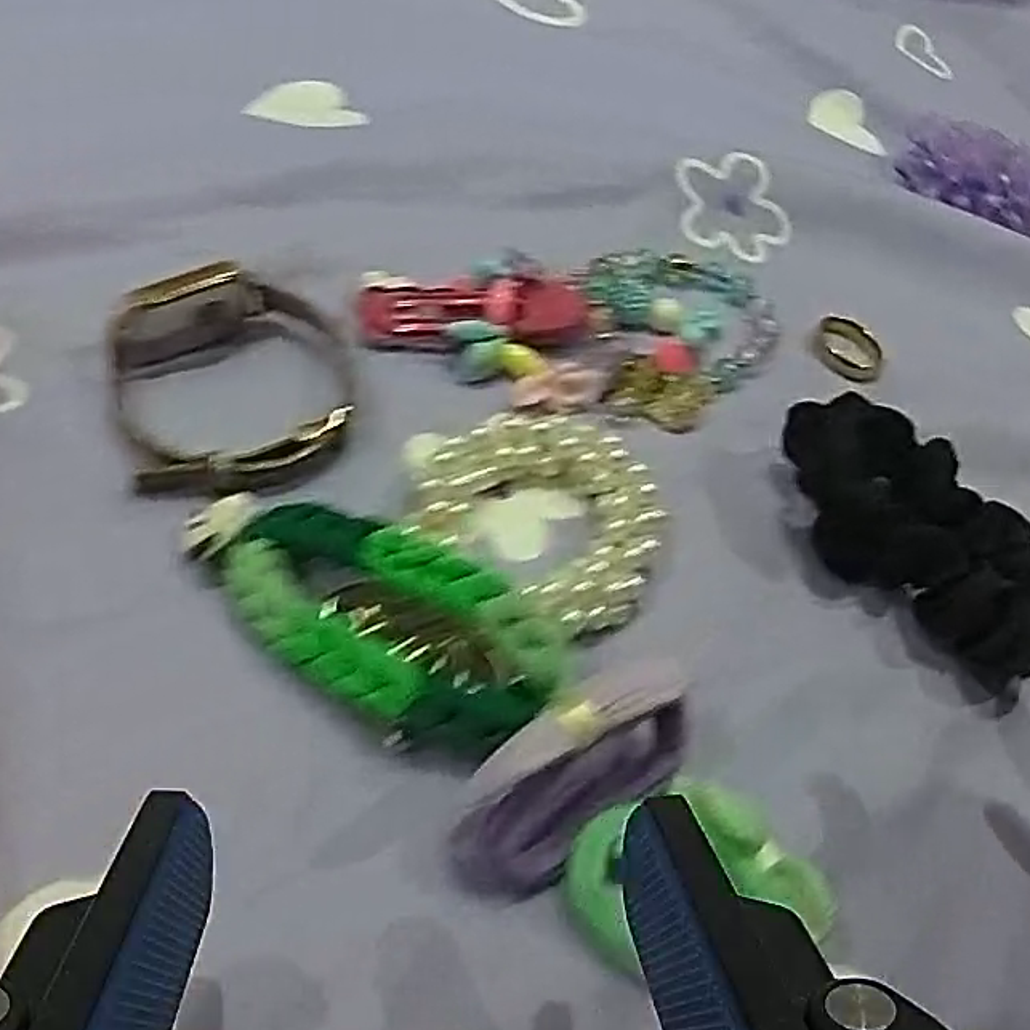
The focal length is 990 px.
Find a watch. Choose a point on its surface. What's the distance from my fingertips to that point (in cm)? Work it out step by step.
Where the fingertips would meet: pixel (413, 826), depth: about 13.1 cm
Watch: pixel (199, 311), depth: about 24.0 cm
Ahead = object depth - fingertip depth = 24.0 - 13.1 = 10.9 cm
Right of the fingertips: about -5.4 cm
Down from the fingertips: about -9.9 cm
Straight-line distance = sqrt(ahead^2 + right^2 + down^2) = sqrt(10.9^2 + (-5.4)^2 + (-9.9)^2) = 15.7 cm
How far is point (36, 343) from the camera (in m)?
0.243
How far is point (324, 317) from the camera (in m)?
0.247
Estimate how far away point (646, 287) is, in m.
0.267
